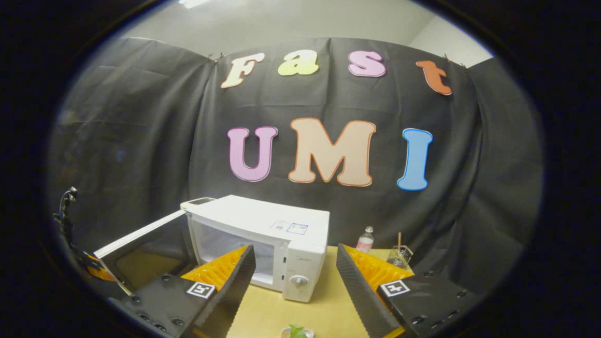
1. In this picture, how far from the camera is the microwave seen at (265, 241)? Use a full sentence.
The microwave seen at (265, 241) has a depth from the camera of 35.6 cm.
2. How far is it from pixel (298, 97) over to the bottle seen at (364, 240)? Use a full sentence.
The estimated distance from the bottle seen at (364, 240) to pixel (298, 97) is 73.5 cm.
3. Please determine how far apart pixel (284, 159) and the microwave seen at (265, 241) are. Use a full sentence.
Measured in 3D, the distance from pixel (284, 159) to the microwave seen at (265, 241) is 43.6 cm.
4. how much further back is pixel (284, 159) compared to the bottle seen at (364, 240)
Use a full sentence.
How much farther pixel (284, 159) is than the bottle seen at (364, 240) from the camera: 18.2 cm.
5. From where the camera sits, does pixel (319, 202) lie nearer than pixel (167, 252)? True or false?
False
